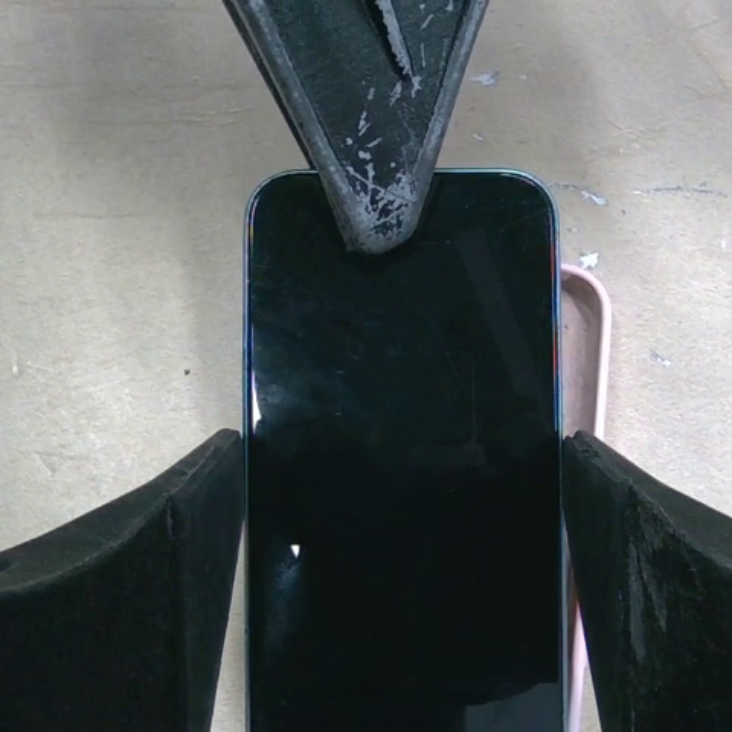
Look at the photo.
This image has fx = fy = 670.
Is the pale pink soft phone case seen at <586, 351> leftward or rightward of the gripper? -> Right
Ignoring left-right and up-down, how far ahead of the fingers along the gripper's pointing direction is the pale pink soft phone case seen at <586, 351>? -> Around 1.8 in
